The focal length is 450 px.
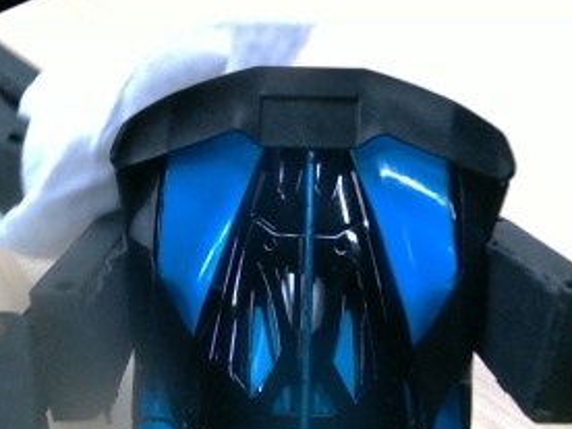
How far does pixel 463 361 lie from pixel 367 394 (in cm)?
1.7

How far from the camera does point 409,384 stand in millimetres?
76

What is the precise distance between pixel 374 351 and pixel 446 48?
0.277 meters

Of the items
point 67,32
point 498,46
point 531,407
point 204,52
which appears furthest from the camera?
point 67,32

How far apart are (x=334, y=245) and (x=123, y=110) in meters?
0.054

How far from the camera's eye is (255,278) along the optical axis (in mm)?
76

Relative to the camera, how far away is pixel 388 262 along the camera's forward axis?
0.075 meters

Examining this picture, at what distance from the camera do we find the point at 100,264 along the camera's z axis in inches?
2.78

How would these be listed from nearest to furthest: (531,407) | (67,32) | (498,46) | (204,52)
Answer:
(531,407)
(204,52)
(498,46)
(67,32)

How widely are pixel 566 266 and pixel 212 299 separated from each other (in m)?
0.056

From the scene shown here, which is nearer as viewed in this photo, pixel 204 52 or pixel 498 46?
pixel 204 52

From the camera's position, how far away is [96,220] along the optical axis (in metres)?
0.100

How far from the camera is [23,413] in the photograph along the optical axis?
0.151 feet

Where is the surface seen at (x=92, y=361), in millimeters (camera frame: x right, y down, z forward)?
(-29, 22, 66)

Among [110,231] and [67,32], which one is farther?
[67,32]

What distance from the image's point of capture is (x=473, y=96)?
26.6 cm

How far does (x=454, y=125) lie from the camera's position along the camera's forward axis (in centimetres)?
7.5

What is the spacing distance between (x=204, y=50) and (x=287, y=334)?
6.1cm

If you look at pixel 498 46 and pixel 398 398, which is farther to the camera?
pixel 498 46

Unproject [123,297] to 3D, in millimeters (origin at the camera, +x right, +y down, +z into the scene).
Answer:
(-28, 14, 76)

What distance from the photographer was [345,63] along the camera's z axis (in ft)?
1.001

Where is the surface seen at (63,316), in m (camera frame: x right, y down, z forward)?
(-0.032, 0.014, 0.062)

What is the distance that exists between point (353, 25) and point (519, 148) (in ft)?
0.535
